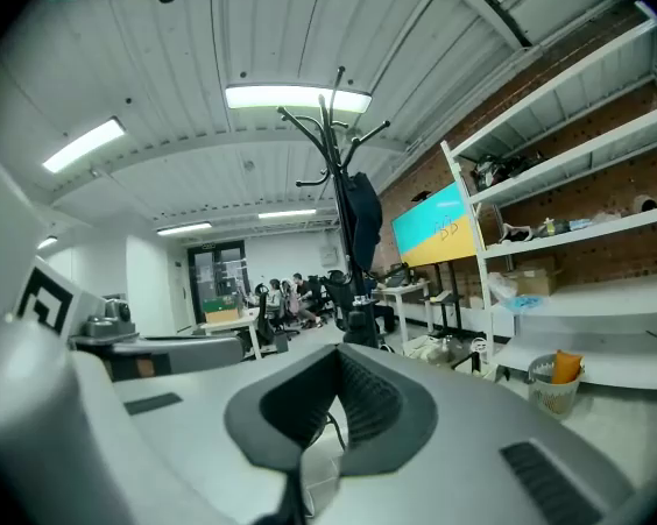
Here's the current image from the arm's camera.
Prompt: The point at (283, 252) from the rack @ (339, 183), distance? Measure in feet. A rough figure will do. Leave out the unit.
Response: 14

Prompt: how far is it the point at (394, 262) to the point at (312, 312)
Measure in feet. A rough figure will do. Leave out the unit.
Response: 7

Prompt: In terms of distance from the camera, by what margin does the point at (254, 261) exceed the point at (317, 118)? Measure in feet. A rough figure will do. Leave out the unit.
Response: 9

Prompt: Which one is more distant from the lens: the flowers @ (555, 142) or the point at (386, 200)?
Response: Not visible.

